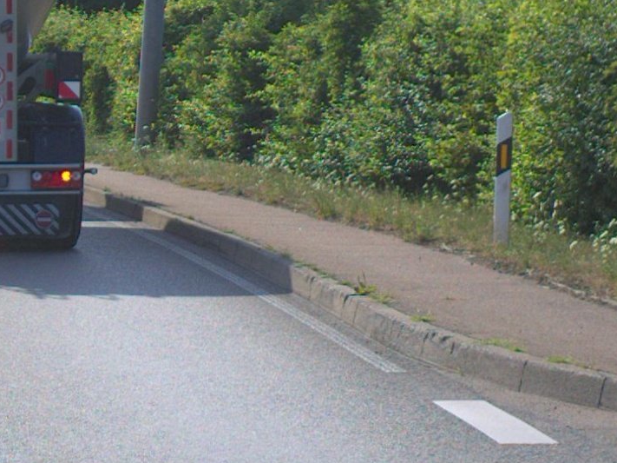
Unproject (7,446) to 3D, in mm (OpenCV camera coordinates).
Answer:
(-1248, 886, 12322)

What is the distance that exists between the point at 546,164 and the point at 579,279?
4.99 metres

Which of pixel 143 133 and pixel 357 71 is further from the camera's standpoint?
pixel 143 133

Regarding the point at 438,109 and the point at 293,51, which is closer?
the point at 438,109

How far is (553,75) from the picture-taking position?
82.5 ft

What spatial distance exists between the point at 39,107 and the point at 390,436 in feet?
46.2

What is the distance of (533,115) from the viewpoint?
25220 mm

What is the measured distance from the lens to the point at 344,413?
541 inches

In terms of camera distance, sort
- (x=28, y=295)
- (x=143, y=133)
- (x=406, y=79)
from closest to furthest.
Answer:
(x=28, y=295), (x=406, y=79), (x=143, y=133)

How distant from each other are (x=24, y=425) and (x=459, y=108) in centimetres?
1715

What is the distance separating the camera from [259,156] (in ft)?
127

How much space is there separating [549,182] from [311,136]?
1128cm

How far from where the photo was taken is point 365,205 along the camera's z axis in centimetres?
2862

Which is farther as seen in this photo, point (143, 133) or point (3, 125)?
point (143, 133)

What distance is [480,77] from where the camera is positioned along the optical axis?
1162 inches

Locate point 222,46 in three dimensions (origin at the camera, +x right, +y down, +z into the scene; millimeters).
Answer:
(-1174, -2509, 40585)

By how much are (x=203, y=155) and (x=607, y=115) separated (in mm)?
16161

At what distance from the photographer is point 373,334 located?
1784cm

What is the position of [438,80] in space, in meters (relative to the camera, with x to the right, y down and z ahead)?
(1.35, -1.55, 30.83)

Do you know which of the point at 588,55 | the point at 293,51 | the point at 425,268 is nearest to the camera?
the point at 425,268

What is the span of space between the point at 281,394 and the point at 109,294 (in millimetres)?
6379

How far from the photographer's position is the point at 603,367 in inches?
574

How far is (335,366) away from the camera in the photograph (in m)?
16.0
